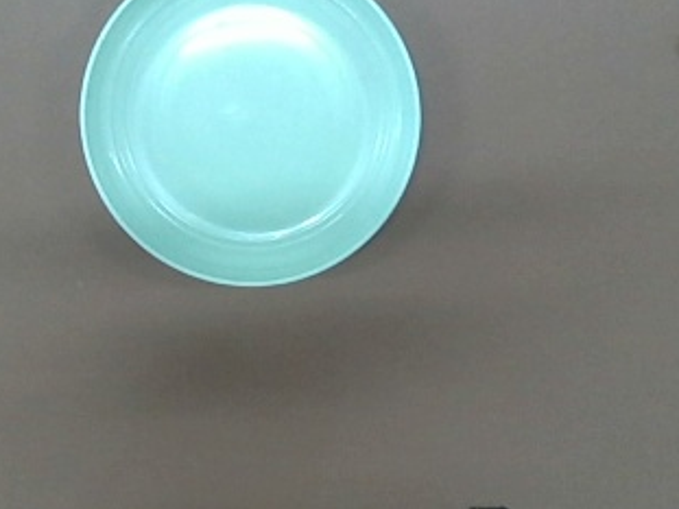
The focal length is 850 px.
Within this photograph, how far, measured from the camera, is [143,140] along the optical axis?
0.50 metres

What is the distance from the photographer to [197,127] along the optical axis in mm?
504

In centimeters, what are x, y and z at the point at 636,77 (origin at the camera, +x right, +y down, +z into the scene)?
(17.8, -10.7, 52.0)

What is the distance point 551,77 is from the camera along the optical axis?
0.52 metres

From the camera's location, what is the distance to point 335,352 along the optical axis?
1.801 ft

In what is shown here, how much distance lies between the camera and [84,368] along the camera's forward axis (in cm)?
54.1

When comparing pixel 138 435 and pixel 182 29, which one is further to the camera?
pixel 138 435

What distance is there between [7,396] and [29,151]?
162mm

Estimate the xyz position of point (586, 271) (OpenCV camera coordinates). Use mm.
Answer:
(154, 10, 547)

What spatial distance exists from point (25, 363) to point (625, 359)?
387 mm

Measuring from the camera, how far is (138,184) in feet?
1.65

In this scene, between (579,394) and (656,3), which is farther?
(579,394)

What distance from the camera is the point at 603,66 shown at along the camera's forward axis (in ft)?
1.70

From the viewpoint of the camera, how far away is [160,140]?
504 mm

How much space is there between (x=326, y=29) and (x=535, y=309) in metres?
0.22

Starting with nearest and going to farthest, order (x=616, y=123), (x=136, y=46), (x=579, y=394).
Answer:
(x=136, y=46)
(x=616, y=123)
(x=579, y=394)

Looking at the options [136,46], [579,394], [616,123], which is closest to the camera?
[136,46]

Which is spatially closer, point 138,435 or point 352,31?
point 352,31

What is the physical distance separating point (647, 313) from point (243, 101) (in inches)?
11.36

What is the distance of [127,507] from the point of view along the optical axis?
0.57m

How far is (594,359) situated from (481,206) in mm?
126

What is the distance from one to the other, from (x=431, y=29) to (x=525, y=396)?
24.2 centimetres

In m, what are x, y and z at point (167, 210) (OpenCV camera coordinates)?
(-0.106, -0.027, 0.510)
